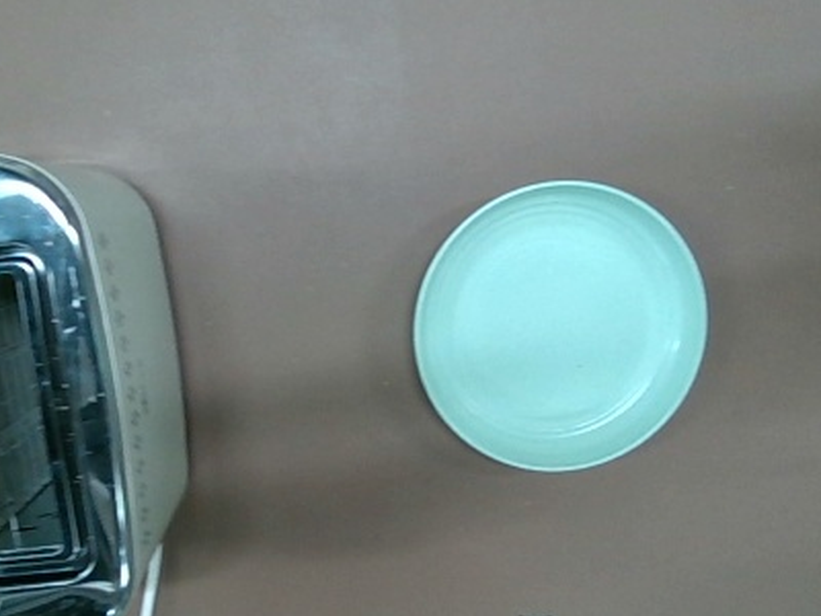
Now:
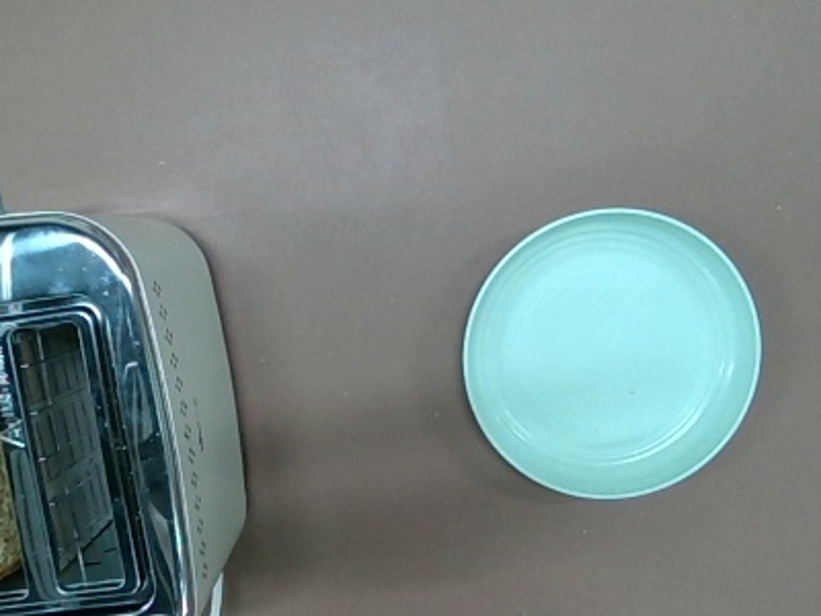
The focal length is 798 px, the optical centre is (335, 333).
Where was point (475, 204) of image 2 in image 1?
[432, 170]
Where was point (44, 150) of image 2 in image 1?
out of view
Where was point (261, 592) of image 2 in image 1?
[199, 559]
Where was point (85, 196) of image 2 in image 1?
[24, 142]
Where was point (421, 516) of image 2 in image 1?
[366, 485]
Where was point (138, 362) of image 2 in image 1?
[82, 318]
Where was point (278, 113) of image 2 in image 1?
[232, 65]
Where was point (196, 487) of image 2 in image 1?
[139, 451]
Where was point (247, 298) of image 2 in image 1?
[194, 258]
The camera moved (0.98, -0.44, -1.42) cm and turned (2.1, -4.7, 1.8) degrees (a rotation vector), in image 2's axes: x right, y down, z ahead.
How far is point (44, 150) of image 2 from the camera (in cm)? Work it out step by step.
Same point in image 1: out of view, so can't triangulate
Depth by eye ≈ 56.2 cm
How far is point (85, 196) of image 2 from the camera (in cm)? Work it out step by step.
Same point in image 1: (24, 142)
Lens distortion: small
Without the rotation = (24, 142) rotated by (-2.1, 4.7, -1.8) degrees = (94, 186)
Parallax in y = 186 - 196 = -10 px
Pixels from centre = 186 - 333 = -147 px
Depth = (focal length × move down - pixels from centre × move ahead) / parallax = (798 × (-0.44) - (-147) × (-1.42)) / (-10) = (-351.12 - 208.74) / (-10) = -559.86 / (-10) = 56.0 cm
